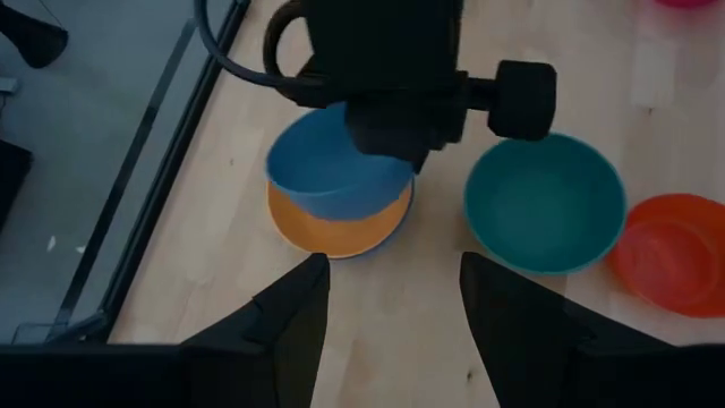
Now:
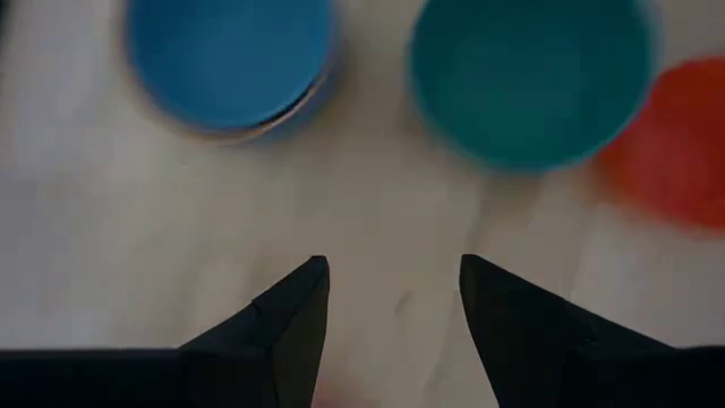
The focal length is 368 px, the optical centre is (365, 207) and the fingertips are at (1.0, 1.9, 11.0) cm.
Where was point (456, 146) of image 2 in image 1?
[501, 261]
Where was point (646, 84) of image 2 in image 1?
[622, 218]
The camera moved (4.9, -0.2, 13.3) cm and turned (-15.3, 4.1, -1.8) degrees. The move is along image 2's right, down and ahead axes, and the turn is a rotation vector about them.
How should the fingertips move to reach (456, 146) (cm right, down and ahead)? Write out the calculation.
Same point in image 1: (501, 261)
Lens distortion: small
With the camera's turn undone = (501, 261) rotated by (15.3, -4.1, 1.8) degrees = (471, 166)
Disparity in y = 166 - 146 = 20 px
Pixels from centre = 166 - 207 = -41 px
Depth = (focal length · move down - pixels from centre · move ahead) / disparity = (368 · (-0.2) - (-41) · 13.3) / 20 = (-73.6 - (-545.3)) / 20 = 471.7 / 20 = 23.6 cm
Right of the camera = (x - centre x) · depth / focal length = (456 - 365) · 23.6 / 368 = 5.8 cm
Down from the camera = (y - centre y) · depth / focal length = (146 - 207) · 23.6 / 368 = -3.9 cm
From the fingertips = (right, down, depth) - fingertips = (5.8, -3.9, 23.6) - (1.0, 1.9, 11.0) = (4.8, -5.8, 12.6) cm
Would the fingertips close on that exact spot? no
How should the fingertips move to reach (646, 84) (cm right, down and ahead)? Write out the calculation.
Same point in image 1: (622, 218)
Lens distortion: small
With the camera's turn undone = (622, 218) rotated by (15.3, -4.1, 1.8) degrees = (591, 127)
Disparity in x = 591 - 646 = -55 px
Pixels from centre = 591 - 365 = 226 px
Depth = (focal length · move right - pixels from centre · move ahead) / disparity = (368 · 4.9 - 226 · 13.3) / (-55) = (1803.2 - 3005.8) / (-55) = -1202.6 / (-55) = 21.9 cm
Right of the camera ≈ 17.0 cm
Down from the camera ≈ -7.5 cm
From the fingertips = (right, down, depth) - fingertips = (17.0, -7.5, 21.9) - (1.0, 1.9, 11.0) = (16.0, -9.4, 10.9) cm
Would the fingertips close on that exact spot? no
